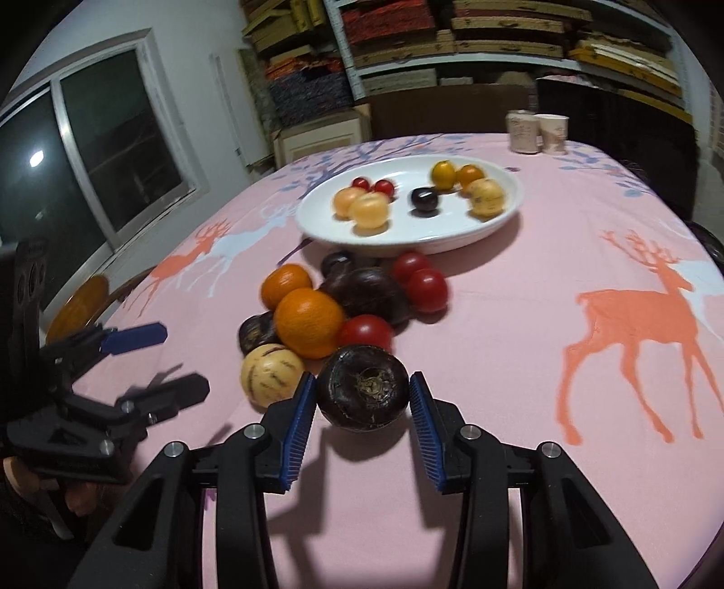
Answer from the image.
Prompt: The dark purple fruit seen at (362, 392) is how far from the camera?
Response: The depth is 4.4 inches.

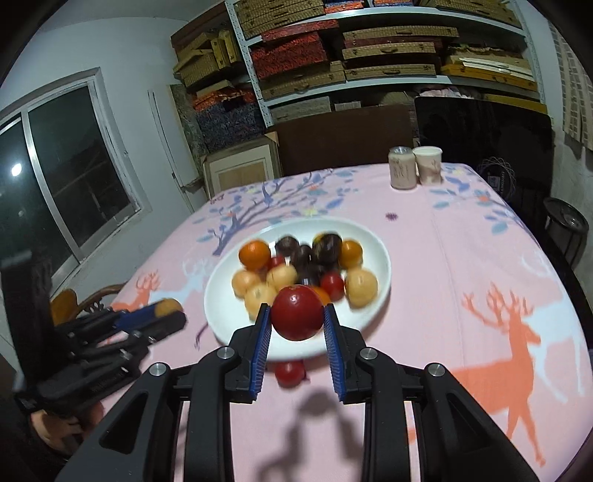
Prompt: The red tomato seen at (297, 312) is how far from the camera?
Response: The depth is 4.4 inches.

